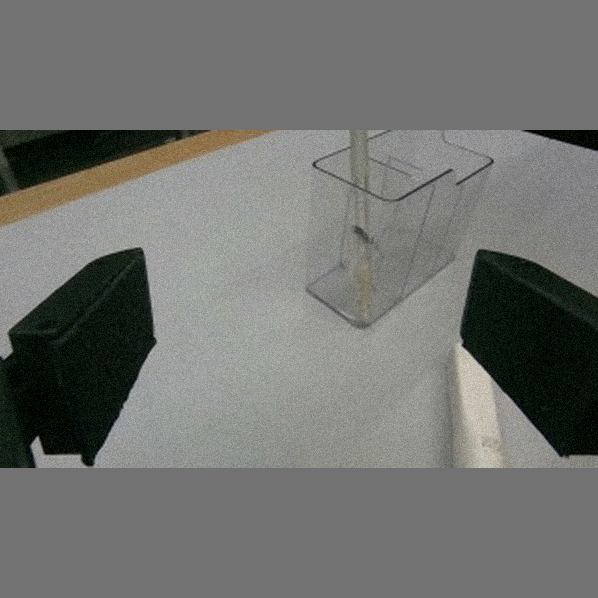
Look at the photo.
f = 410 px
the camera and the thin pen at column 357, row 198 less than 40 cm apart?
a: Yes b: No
a
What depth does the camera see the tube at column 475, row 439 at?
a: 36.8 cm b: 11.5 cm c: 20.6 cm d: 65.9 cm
c
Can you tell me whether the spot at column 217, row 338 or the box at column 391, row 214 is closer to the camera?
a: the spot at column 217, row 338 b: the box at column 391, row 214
b
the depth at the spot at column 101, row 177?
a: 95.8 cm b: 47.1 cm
b
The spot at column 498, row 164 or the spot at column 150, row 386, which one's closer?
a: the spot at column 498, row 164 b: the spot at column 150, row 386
b
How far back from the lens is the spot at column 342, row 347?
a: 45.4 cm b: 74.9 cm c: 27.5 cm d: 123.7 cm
c
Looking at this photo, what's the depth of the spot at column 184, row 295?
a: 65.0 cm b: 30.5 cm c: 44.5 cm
b
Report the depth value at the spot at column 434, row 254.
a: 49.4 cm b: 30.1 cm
b
